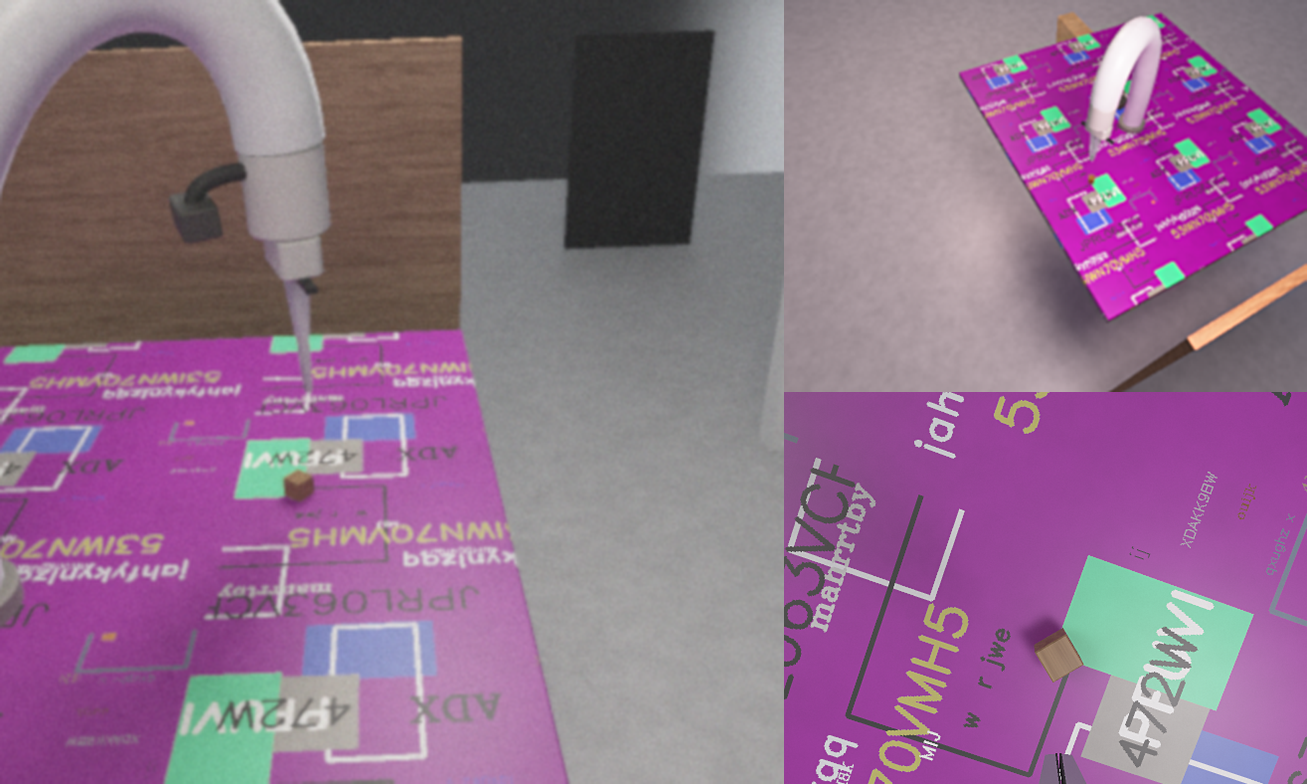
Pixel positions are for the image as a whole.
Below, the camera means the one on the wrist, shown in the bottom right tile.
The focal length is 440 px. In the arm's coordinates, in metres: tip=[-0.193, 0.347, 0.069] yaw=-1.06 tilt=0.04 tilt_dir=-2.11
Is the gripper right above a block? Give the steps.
Block: pixel (1057, 654)
Spot straight below the gripper: (1044, 673)
Error right in the image ≈ 0.006 m
Error up in the image ≈ 0.016 m
Image right, in the arm's axes = (cos(yaw), sin(yaw)) = (cos(-1.06), sin(-1.06)) = (0.489, -0.872)
Image up, in the arm's axes = (-sin(yaw), cos(yaw)) = (0.872, 0.489)
Move = error right · image right + error up · image up = 0.006 · (0.489, -0.872) + 0.016 · (0.872, 0.489) = (0.017, 0.003) m
Goal = tip + move = (-0.193, 0.347) + (0.017, 0.003) = (-0.176, 0.350) m
Length of the move = √(0.017² + 0.003²) = 0.017 m
Lined up (within 0.02 m)? 0.017 < 0.02, so yes
